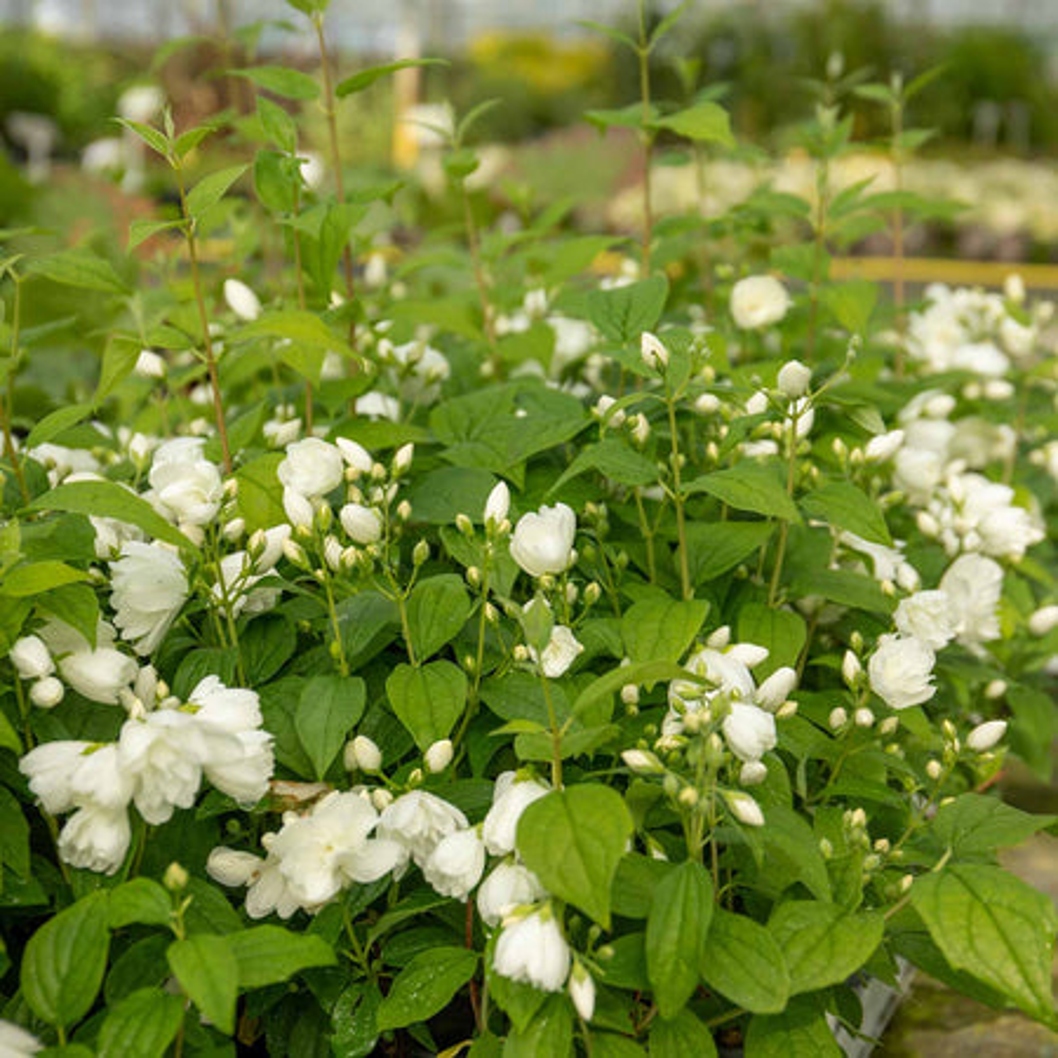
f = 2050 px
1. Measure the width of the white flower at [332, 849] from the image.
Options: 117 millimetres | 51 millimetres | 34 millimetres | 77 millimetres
34 millimetres
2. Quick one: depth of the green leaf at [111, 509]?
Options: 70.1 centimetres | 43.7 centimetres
70.1 centimetres
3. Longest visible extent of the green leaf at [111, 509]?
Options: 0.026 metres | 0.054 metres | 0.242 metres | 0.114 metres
0.054 metres
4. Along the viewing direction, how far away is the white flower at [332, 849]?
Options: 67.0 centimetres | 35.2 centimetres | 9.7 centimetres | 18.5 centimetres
67.0 centimetres
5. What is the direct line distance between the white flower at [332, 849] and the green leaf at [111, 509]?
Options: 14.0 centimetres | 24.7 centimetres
14.0 centimetres
